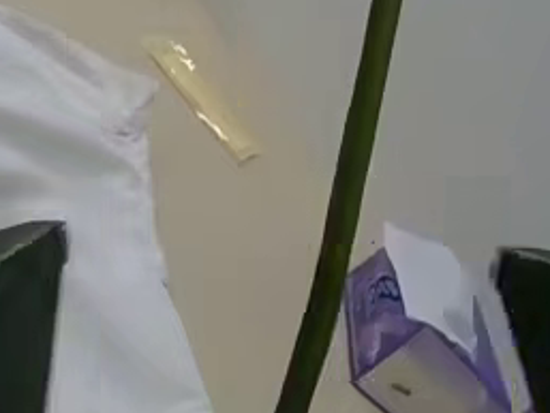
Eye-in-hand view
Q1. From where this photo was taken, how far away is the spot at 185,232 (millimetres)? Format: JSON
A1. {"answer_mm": 473}

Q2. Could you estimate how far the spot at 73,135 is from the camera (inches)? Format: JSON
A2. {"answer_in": 17}

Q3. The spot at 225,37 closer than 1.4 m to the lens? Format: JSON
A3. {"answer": true}

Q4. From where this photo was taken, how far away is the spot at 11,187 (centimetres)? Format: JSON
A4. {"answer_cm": 35}

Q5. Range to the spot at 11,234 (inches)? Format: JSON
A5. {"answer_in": 4}

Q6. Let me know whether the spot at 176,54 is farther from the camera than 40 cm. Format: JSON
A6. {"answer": true}

